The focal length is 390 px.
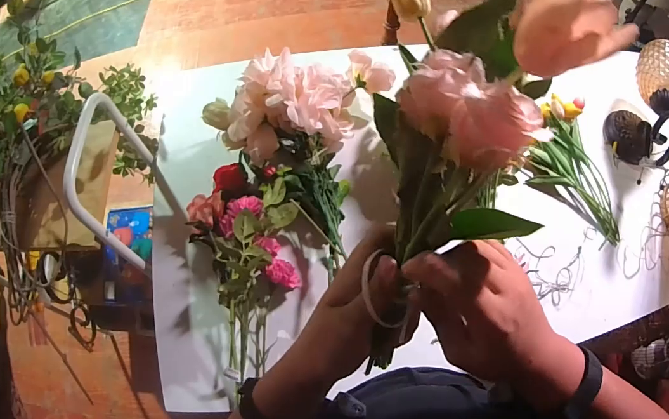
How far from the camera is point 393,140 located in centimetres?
25.0

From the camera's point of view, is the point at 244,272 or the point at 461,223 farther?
the point at 244,272

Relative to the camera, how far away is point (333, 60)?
2.036 feet

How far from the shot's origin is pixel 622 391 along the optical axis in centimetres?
23.8

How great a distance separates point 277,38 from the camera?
1.832m

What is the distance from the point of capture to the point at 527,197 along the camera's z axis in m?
0.693

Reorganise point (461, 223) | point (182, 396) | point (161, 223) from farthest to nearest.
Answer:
point (161, 223)
point (182, 396)
point (461, 223)

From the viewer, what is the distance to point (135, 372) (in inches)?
50.86

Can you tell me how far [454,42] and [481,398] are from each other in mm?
311

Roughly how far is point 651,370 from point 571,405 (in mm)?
1335

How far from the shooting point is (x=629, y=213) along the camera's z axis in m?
0.662

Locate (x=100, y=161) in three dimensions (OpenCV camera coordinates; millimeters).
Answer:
(-413, -75, 591)

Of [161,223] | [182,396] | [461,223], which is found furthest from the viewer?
[161,223]

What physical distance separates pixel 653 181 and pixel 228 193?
93.2 cm

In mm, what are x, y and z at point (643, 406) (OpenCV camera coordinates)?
(259, 181, 228)

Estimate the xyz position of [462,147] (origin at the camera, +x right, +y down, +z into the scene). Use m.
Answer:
(0.064, -0.031, 0.188)

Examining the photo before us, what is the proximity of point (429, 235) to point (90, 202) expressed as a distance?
0.572 meters

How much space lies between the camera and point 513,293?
0.230 metres

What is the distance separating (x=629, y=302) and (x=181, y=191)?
2.965 ft

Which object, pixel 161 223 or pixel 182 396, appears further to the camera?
pixel 161 223

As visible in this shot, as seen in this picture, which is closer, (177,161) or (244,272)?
(244,272)

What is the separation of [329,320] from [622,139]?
808mm

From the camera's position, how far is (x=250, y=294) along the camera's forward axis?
0.617 metres
